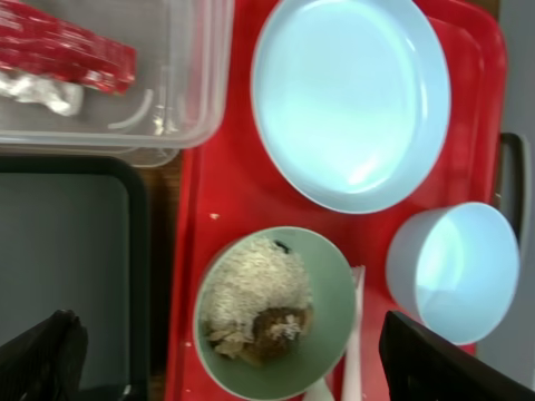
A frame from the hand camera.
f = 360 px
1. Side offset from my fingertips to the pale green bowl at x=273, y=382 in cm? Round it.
Right by 3 centimetres
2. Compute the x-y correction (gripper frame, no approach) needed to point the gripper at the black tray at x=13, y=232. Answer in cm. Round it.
Left by 14 centimetres / down by 4 centimetres
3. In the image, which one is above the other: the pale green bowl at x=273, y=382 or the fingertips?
The fingertips
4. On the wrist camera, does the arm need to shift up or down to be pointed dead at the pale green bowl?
Down
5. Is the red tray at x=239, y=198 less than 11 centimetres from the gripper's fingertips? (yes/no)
No
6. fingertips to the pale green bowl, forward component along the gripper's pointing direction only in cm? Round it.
10 centimetres
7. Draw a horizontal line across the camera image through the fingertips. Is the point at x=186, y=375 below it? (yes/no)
Yes
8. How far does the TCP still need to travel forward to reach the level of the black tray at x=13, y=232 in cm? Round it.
12 centimetres
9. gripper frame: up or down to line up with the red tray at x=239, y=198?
Down
